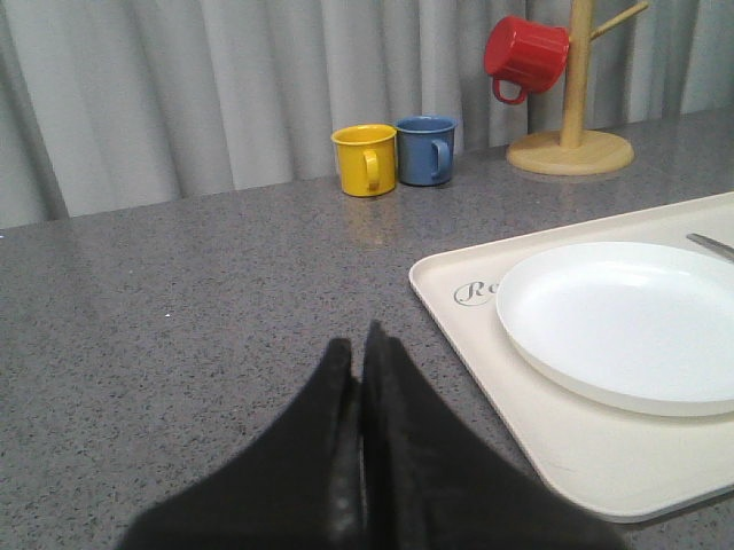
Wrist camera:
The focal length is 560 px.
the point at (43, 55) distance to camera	0.605m
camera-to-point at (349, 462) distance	0.079m
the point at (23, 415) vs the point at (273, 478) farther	The point at (23, 415)
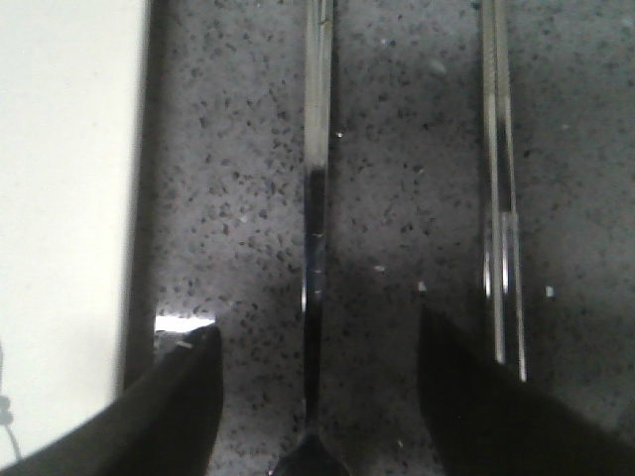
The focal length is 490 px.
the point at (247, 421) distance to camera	0.148m
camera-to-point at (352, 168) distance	0.151m
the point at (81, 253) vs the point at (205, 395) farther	The point at (81, 253)
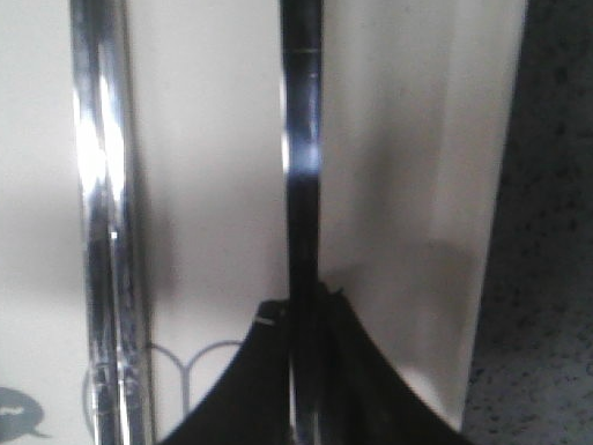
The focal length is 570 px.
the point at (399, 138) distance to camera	0.117m
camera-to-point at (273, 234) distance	0.125m
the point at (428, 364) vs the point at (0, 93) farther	The point at (428, 364)
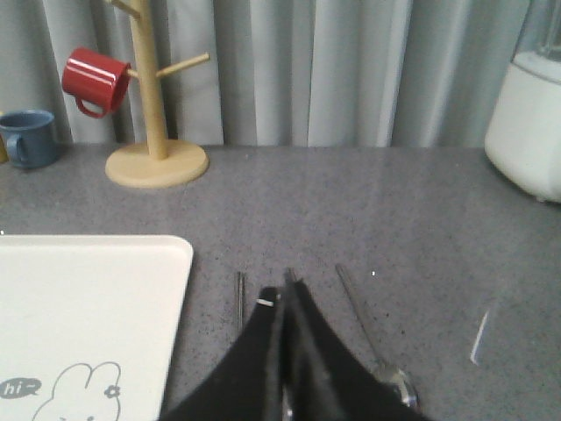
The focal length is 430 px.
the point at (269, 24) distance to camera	0.634m
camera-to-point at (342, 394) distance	0.066m
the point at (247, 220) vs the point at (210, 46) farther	The point at (210, 46)
